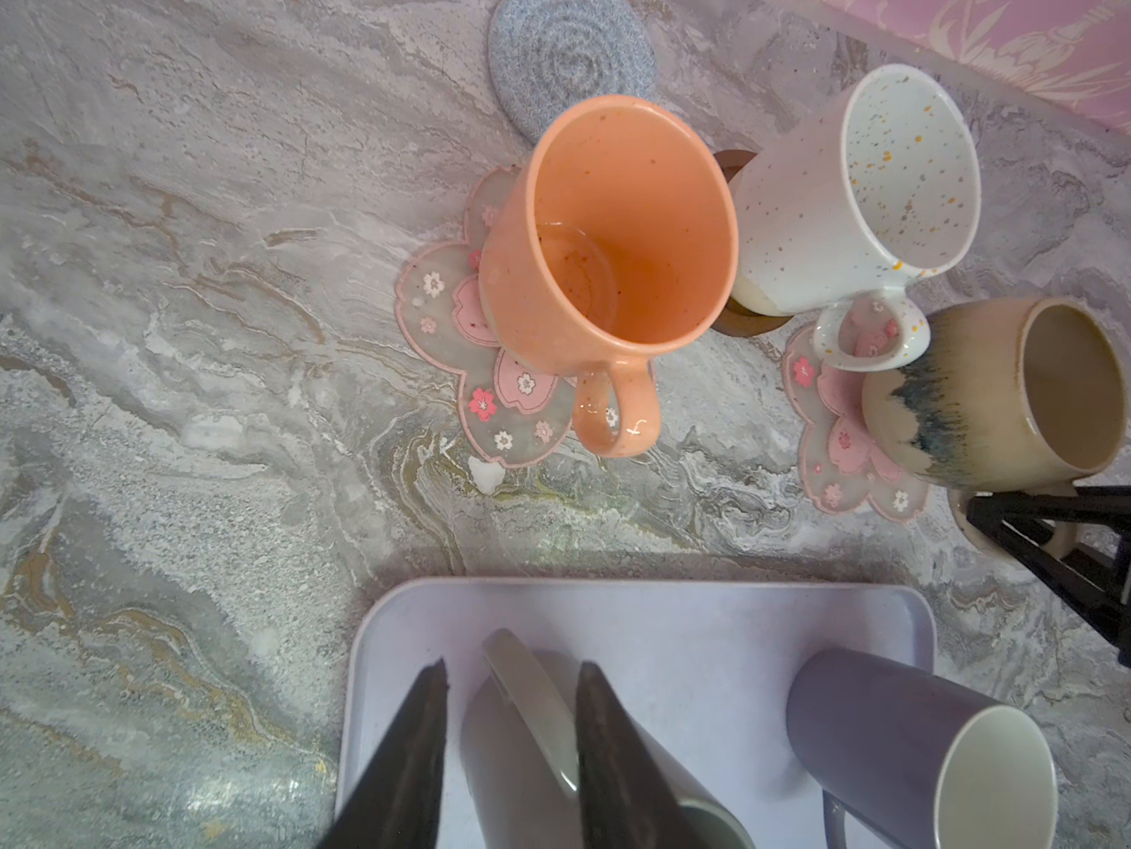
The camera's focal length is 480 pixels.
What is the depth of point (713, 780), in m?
0.28
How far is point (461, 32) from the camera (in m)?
0.26
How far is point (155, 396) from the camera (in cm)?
21.1
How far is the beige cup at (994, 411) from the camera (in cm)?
24.4
